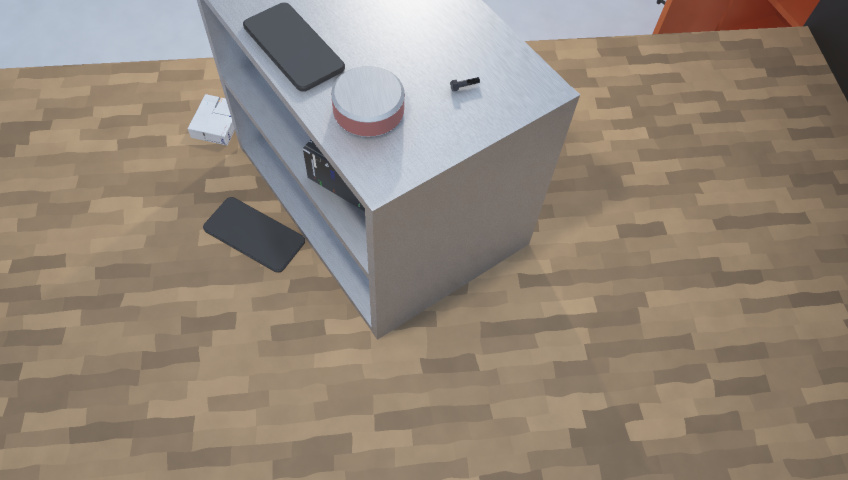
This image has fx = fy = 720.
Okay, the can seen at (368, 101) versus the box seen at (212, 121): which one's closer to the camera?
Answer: the can
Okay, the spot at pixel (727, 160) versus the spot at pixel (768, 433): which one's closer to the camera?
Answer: the spot at pixel (768, 433)
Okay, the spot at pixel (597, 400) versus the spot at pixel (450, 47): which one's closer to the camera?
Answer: the spot at pixel (450, 47)
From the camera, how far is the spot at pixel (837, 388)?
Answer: 1.100 meters
